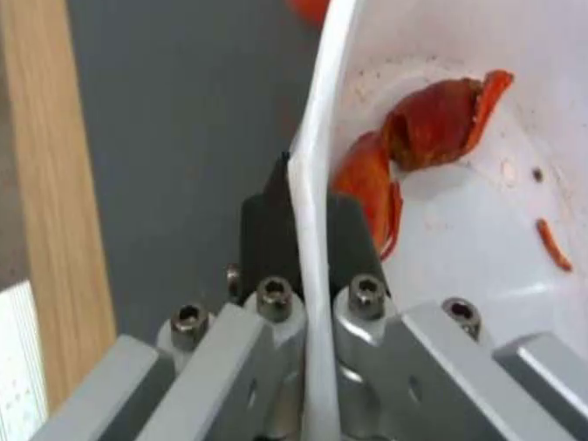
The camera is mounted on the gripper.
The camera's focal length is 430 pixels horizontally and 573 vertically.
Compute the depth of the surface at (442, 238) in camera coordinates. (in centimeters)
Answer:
19.4
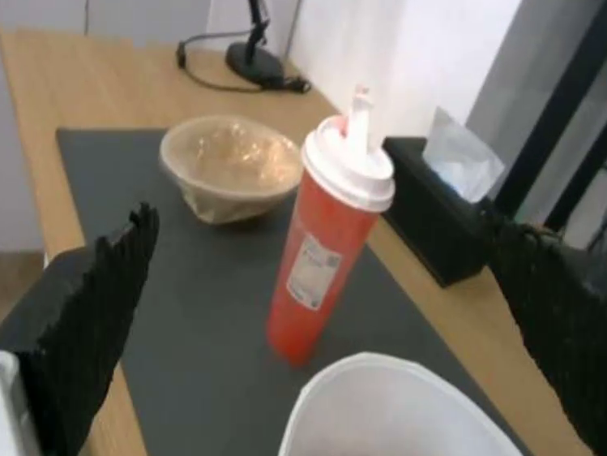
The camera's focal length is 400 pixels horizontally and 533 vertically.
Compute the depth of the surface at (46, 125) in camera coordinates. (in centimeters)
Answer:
55.9
